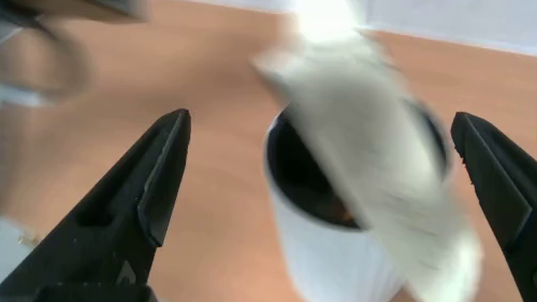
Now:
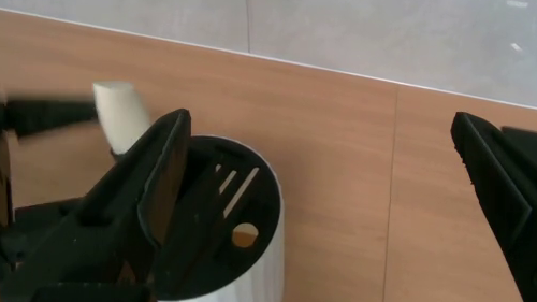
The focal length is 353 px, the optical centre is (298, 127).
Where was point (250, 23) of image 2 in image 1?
out of view
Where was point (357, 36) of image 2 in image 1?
[496, 2]
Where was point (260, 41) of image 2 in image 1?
[381, 12]
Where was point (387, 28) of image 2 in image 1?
out of view
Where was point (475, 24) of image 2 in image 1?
out of view
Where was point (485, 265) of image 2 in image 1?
out of view
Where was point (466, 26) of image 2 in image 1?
out of view
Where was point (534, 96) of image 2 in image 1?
out of view
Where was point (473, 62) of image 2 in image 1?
out of view
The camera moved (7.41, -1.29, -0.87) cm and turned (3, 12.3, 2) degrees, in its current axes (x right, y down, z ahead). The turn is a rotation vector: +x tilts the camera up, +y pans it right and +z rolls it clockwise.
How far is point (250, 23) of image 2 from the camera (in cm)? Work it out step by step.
Same point in image 1: out of view, so can't triangulate
Depth ≈ 63.9 cm
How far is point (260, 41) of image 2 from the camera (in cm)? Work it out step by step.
Same point in image 1: (381, 12)
Lens distortion: small
Without the rotation = (381, 12) rotated by (-3, -12.3, -2) degrees = (300, 33)
Parallax in x = 300 - 260 = 40 px
Pixels from centre = 300 - 298 = 2 px
Depth = (focal length × move right - pixels from centre × move ahead) / parallax = (353 × 7.41 - 2 × (-0.87)) / 40 = (2615.73 - (-1.74)) / 40 = 2617.47 / 40 = 65.4 cm
